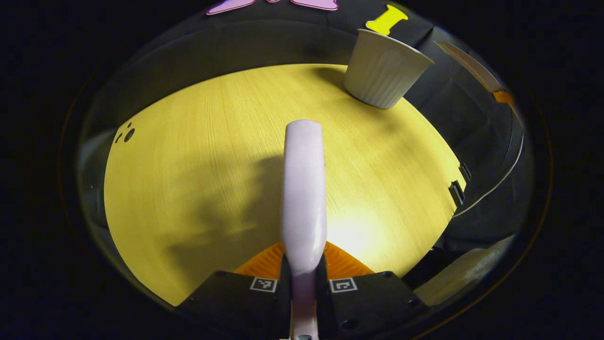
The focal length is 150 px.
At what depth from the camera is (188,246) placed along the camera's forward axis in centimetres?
13.0

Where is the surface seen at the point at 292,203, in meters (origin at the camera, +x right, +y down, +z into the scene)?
(-0.006, 0.024, 0.104)

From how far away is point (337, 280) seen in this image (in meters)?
0.067

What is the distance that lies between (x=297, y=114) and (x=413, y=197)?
0.829 feet

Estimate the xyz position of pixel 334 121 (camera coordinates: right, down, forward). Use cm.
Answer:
(5.7, -10.0, 23.9)

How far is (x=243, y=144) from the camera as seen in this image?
198mm

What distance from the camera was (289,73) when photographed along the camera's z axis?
293mm

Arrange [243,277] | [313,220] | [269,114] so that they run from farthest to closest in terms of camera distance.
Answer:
[269,114], [313,220], [243,277]

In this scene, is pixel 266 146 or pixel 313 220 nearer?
pixel 313 220

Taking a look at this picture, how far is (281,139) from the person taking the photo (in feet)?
0.687

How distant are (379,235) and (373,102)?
29.5 cm

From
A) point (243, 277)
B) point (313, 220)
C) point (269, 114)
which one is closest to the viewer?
point (243, 277)

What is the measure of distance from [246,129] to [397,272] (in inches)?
13.49

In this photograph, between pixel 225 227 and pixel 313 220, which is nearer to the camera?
pixel 313 220

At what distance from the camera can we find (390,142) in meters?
0.241

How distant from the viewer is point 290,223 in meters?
0.098

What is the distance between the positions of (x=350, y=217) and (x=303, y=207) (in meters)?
0.102

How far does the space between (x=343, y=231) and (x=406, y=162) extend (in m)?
0.187

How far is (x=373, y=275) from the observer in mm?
64

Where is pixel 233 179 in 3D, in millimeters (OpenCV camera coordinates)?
(-85, 9, 176)

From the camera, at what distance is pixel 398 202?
7.60 inches

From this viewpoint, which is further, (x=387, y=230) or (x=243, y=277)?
(x=387, y=230)

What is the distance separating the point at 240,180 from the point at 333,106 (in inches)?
8.74
